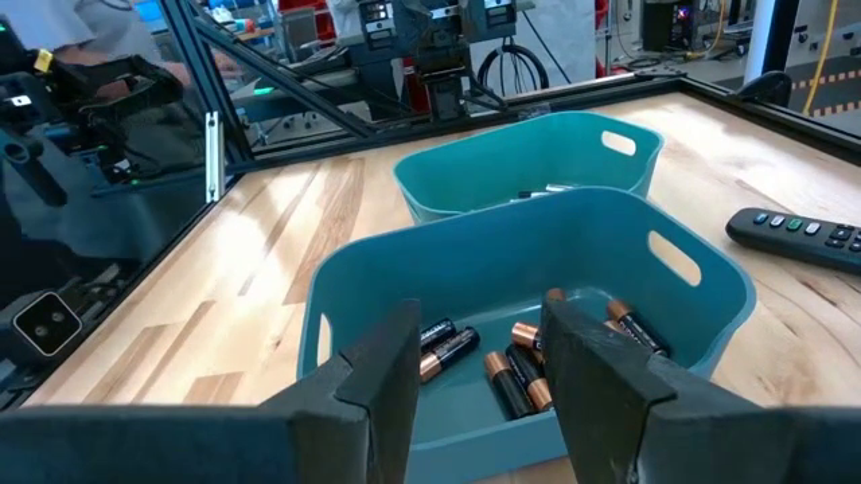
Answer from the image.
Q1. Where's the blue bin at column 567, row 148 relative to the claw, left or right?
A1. right

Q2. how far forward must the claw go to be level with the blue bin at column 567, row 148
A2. approx. 0.331 m

